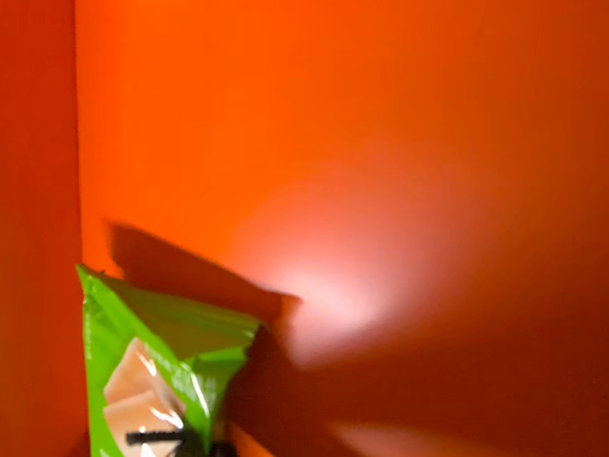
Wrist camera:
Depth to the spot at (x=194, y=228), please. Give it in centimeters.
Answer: 10
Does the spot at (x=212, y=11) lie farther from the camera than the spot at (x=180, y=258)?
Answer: no
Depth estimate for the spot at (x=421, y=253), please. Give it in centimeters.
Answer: 8
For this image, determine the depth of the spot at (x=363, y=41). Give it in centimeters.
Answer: 7
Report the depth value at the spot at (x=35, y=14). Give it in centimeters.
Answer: 9
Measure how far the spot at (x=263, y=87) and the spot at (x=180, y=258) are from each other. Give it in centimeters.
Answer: 4
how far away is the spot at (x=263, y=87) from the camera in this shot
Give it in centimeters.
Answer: 8
